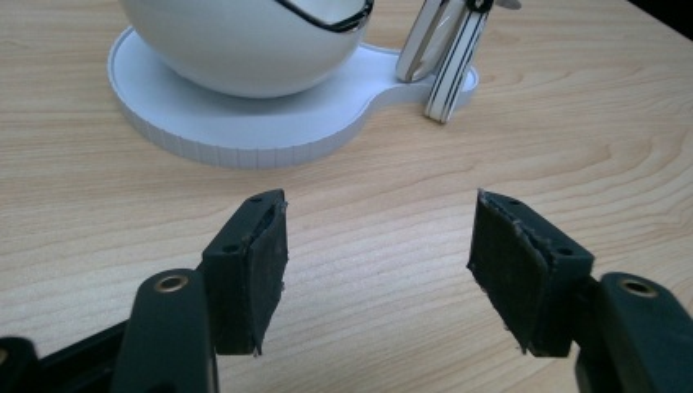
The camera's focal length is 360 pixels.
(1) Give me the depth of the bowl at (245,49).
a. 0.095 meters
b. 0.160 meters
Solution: b
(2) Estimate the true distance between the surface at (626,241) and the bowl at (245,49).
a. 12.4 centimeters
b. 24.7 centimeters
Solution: b
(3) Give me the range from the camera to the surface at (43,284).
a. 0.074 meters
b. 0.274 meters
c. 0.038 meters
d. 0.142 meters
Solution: d
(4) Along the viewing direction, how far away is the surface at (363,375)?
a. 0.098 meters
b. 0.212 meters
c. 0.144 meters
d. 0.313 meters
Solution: c
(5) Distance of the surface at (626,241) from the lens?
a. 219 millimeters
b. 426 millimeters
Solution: a
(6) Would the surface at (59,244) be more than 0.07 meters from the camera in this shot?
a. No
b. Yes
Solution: b
